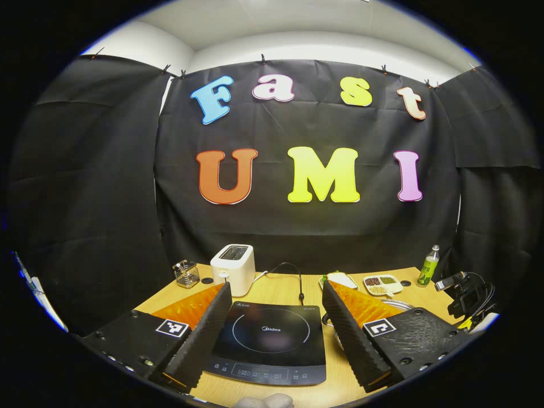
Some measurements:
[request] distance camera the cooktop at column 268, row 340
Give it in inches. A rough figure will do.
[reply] Around 12 inches
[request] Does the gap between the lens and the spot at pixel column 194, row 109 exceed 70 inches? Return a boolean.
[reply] False
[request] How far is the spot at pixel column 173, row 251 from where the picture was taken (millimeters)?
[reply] Around 916 millimeters
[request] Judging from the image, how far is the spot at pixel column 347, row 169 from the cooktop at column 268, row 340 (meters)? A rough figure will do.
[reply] Around 0.83 meters
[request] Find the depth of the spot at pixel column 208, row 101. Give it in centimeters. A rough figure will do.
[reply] Around 84 centimeters
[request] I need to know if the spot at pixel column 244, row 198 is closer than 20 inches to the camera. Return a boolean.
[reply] False
